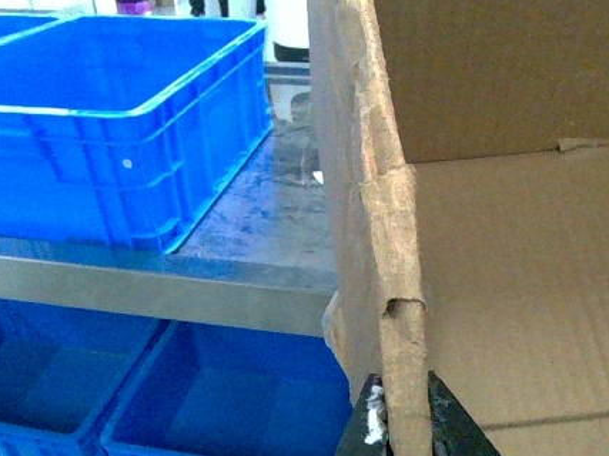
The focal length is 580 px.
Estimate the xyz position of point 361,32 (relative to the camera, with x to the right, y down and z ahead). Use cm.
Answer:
(1.0, -3.4, 10.3)

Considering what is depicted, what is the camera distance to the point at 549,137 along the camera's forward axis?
318 millimetres

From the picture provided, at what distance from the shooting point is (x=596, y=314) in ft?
0.908

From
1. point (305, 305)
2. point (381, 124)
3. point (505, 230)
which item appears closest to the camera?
point (381, 124)

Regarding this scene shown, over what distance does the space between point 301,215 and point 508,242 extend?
457 mm

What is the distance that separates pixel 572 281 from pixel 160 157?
465 mm

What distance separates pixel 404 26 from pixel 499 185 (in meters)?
0.115

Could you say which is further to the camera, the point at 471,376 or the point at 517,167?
the point at 517,167

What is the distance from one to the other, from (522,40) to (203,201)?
0.546 meters

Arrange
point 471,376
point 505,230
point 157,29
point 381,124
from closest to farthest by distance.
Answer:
point 381,124, point 471,376, point 505,230, point 157,29

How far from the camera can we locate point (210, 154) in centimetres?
75.8

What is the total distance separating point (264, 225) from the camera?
0.730 m

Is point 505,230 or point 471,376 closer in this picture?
point 471,376

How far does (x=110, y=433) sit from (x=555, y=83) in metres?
0.812

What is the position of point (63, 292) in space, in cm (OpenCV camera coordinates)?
(-26.3, 7.2, 65.1)

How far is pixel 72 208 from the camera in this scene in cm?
65.4

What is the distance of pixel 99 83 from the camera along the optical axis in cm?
103.1

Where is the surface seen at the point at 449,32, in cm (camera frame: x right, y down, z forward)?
(6.5, -8.8, 25.9)

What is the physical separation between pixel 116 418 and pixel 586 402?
2.592 feet

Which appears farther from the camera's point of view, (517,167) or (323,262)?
(323,262)

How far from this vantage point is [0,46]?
83.9cm

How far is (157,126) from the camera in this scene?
618 millimetres

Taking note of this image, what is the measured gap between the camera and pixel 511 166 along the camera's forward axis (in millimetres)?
329
